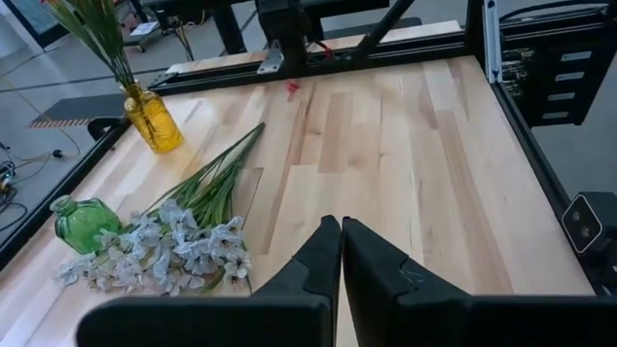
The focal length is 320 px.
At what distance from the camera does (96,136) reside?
0.681m

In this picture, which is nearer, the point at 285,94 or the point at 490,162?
the point at 490,162

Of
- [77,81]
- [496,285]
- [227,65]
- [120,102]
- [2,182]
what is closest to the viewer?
[496,285]

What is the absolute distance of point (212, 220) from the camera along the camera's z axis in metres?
0.390

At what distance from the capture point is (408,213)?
0.375 metres

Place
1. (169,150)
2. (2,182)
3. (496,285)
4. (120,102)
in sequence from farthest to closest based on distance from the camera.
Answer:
(120,102) > (2,182) > (169,150) > (496,285)

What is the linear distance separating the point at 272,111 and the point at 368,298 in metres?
0.563

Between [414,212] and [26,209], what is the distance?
256.3 cm

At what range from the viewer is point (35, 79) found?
390.9 centimetres

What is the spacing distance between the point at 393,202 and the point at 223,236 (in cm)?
20.7

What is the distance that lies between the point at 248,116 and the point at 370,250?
1.869ft

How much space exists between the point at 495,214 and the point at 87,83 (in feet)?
13.752

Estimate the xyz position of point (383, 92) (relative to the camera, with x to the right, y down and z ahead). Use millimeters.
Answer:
(137, -147, 573)

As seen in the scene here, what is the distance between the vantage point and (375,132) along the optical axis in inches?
19.61

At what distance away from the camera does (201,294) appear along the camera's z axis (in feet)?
1.166

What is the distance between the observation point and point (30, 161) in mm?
2475

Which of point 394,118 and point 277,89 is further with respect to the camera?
point 277,89

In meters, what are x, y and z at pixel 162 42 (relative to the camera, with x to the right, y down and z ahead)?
(-1.763, -1.581, 3.797)

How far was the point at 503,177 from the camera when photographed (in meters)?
0.381

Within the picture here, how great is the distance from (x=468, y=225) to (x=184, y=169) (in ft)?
1.439

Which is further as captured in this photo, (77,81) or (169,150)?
(77,81)

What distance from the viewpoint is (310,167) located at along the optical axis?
472 mm

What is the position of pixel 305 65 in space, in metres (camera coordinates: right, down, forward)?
(-0.007, -0.230, 0.673)
